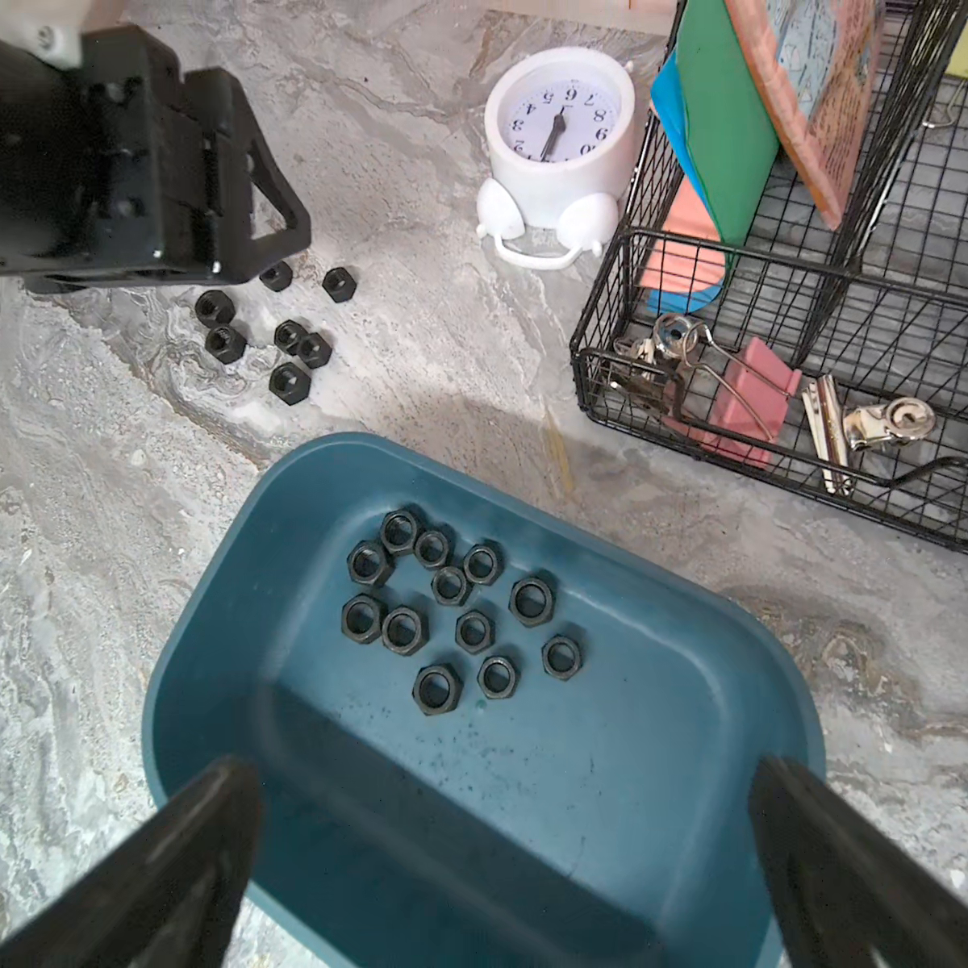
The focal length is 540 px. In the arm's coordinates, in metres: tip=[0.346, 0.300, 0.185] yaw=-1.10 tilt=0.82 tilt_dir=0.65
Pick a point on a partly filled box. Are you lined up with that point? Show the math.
Partly filled box: pixel (563, 797)
Where the gripper would land if lowered straight down: (580, 725)
Error right in the image ≈ -0.009 m
Error up in the image ≈ -0.028 m
Image right, in the arm's axes = (cos(yaw), sin(yaw)) = (cos(-1.10), sin(-1.10)) = (0.454, -0.891)
Image up, in the arm's axes = (-sin(yaw), cos(yaw)) = (0.891, 0.454)
Move = error right · image right + error up · image up = -0.009 · (0.454, -0.891) + (-0.028) · (0.891, 0.454) = (-0.029, -0.005) m
Goal = tip + move = (0.346, 0.300) + (-0.029, -0.005) = (0.317, 0.295) m
Length of the move = √((-0.029)² + (-0.005)²) = 0.029 m
Lined up (within 0.02 m)? 0.029 ≥ 0.02, so no
